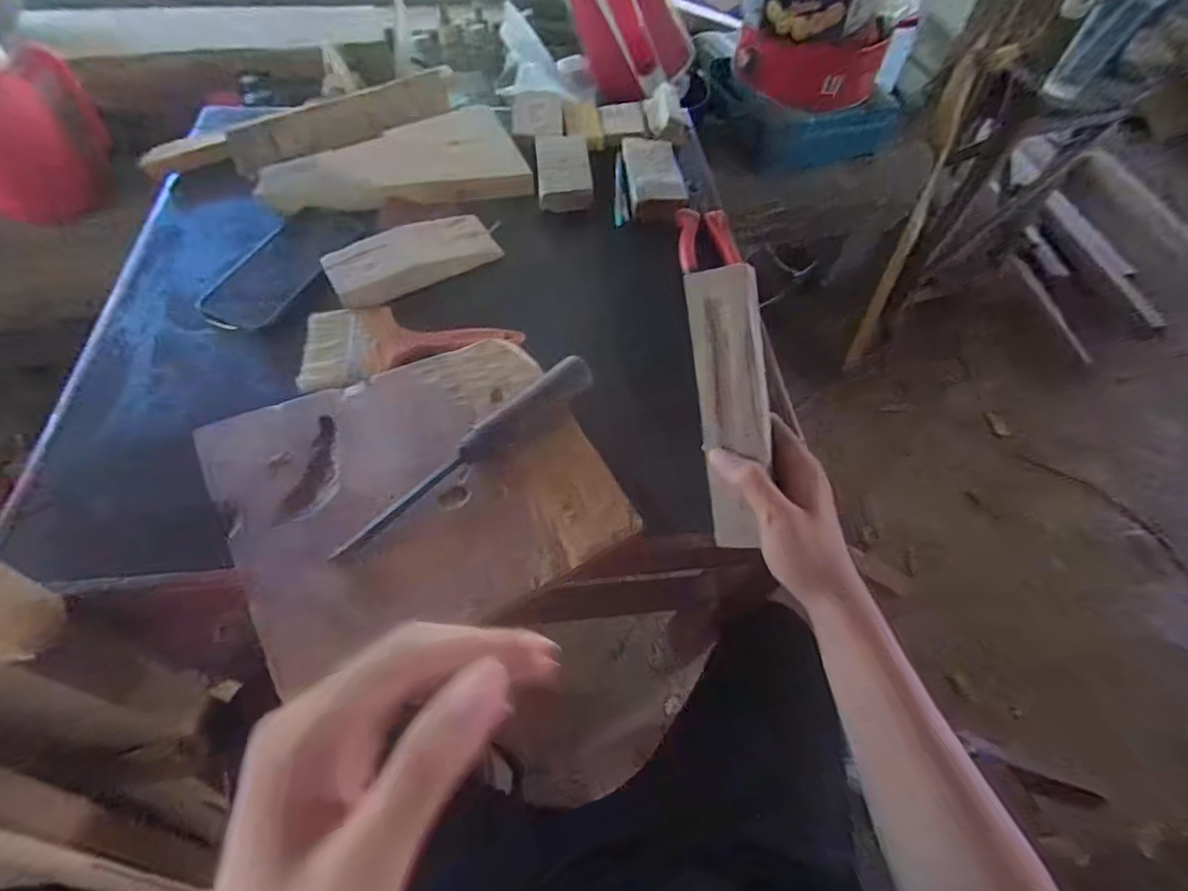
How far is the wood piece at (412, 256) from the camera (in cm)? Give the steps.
Endpoints: (333, 289), (487, 228)
Actual size ~ 16.2 cm
Size in pixels = sqrt((487 - 333)**2 + (289 - 228)**2) = 166 px
Focal length ~ 520 px
Distance = focal length * actual size / size in pixels = 520 * 16.2 / 166 = 50.7 cm
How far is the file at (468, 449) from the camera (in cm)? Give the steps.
Endpoints: (330, 556), (591, 371)
Actual size ~ 23.9 cm
Size in pixels = sqrt((591 - 330)**2 + (556 - 371)**2) = 320 px
Distance = focal length * actual size / size in pixels = 520 * 23.9 / 320 = 38.8 cm
